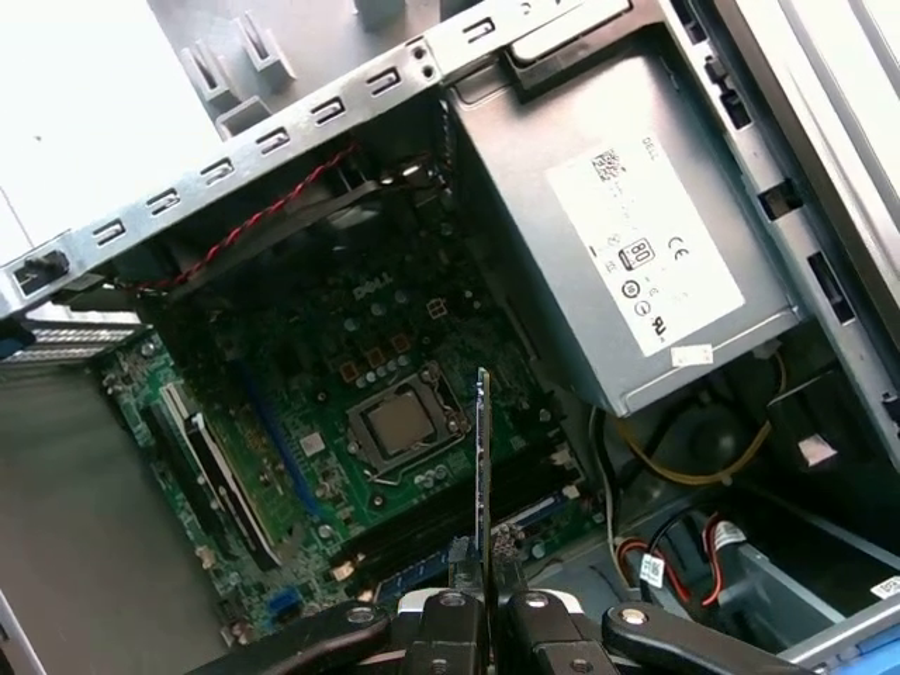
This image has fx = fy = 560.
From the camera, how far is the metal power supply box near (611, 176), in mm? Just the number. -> 206
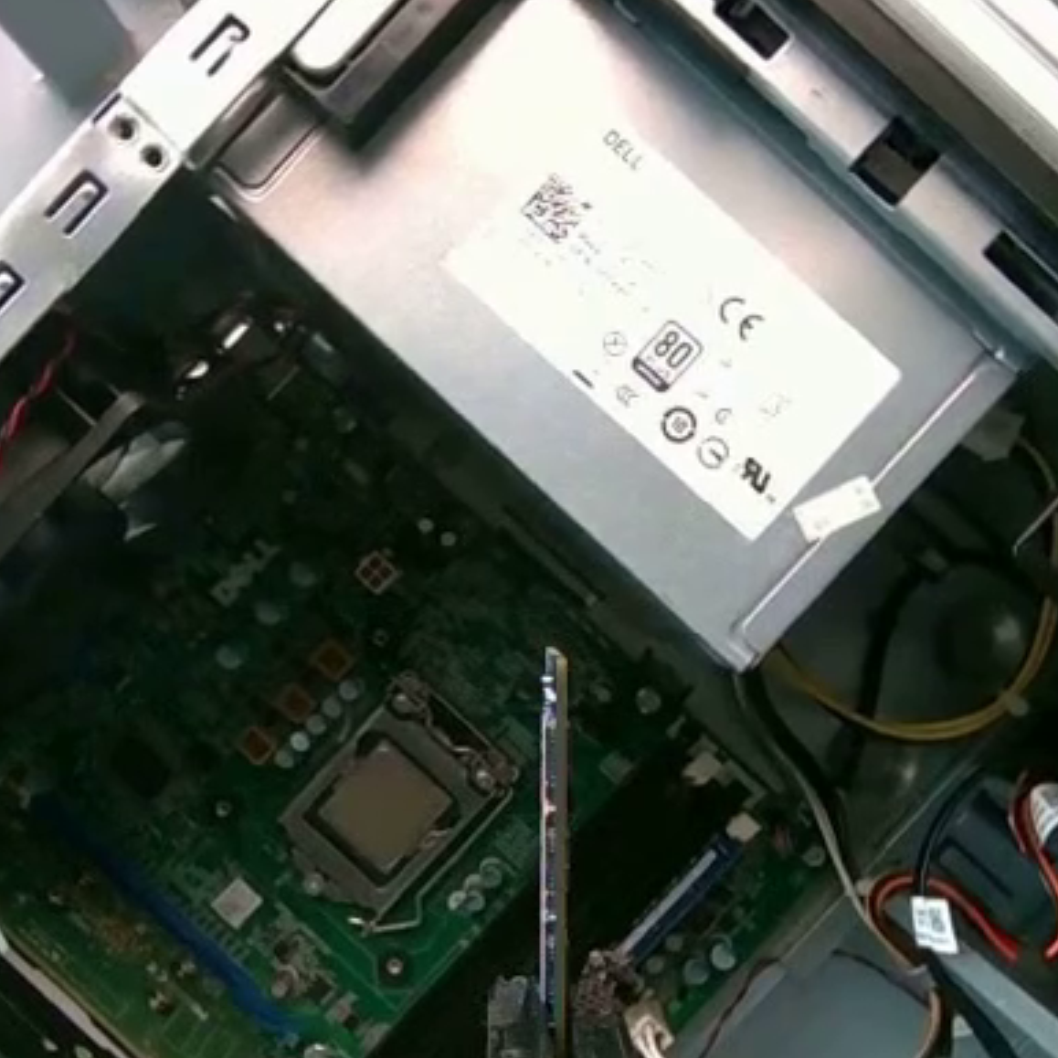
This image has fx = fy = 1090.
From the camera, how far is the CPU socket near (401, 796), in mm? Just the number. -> 343
